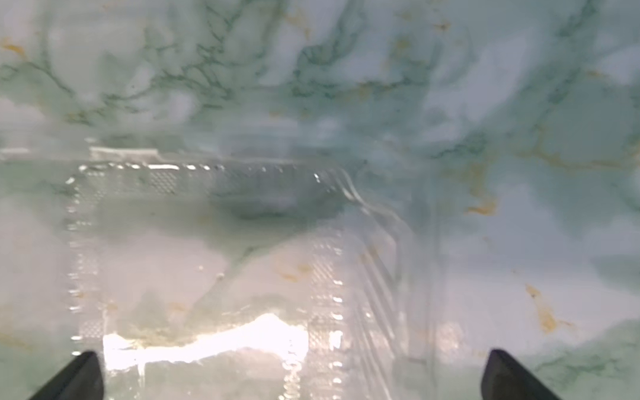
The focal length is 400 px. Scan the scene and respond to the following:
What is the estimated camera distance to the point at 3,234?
136mm

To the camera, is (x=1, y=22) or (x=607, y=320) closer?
(x=1, y=22)

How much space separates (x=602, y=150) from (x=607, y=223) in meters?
0.023

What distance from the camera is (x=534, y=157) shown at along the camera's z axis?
0.445 ft

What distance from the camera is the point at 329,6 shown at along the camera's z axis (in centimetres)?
12.3

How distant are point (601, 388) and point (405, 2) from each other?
138mm

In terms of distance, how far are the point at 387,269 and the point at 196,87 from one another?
3.43 inches

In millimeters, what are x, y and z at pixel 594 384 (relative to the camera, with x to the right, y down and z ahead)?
(91, 57, 152)

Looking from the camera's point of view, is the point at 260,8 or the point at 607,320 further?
the point at 607,320

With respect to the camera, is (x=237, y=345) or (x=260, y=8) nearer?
(x=260, y=8)

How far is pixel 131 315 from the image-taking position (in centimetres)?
14.4

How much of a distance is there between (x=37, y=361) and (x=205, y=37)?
12.9 centimetres

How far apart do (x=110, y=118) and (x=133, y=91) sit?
0.012 metres

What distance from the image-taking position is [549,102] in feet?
0.433

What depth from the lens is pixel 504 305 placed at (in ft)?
0.479

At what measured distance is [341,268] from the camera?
14.2 cm

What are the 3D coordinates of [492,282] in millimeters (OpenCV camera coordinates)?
(57, 25, 144)

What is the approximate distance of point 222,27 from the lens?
0.124m

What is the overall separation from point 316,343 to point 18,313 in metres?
0.111

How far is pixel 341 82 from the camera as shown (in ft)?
0.422

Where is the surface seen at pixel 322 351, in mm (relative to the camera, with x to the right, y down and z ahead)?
(0, 49, 148)
